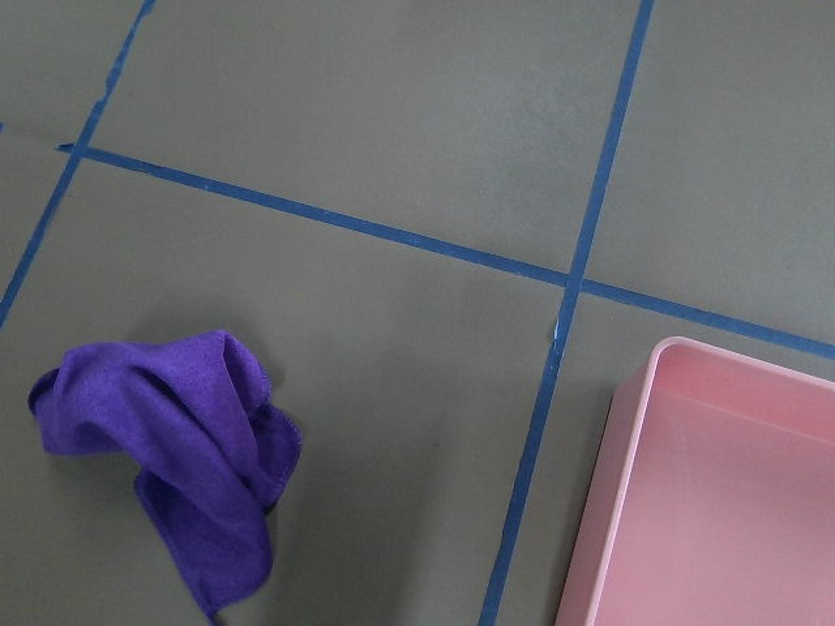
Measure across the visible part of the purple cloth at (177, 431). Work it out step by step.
Real size ≈ 15.3 cm
Edges: (92, 344), (264, 520)
Size in pixels = √((264 − 92)² + (520 − 344)²) = 246 px
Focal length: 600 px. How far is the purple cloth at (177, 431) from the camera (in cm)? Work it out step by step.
Depth = focal length × real size ÷ size in pixels = 600 × 15.3 ÷ 246 = 37.3 cm
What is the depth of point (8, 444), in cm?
43.2
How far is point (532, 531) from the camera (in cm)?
39.9
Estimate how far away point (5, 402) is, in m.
0.439
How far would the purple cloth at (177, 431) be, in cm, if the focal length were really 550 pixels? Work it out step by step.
Depth = focal length × real size ÷ size in pixels = 550 × 15.3 ÷ 246 = 34.2 cm
